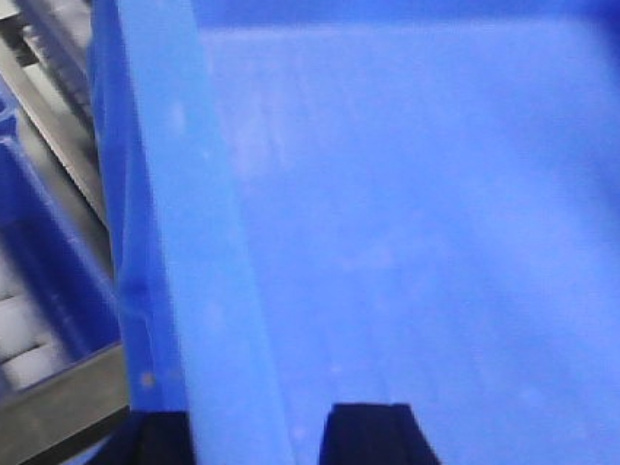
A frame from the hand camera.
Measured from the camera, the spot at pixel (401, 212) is 12.8 inches away.
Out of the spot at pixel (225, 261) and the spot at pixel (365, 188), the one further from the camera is the spot at pixel (365, 188).
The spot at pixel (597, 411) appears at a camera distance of 11.7 inches.
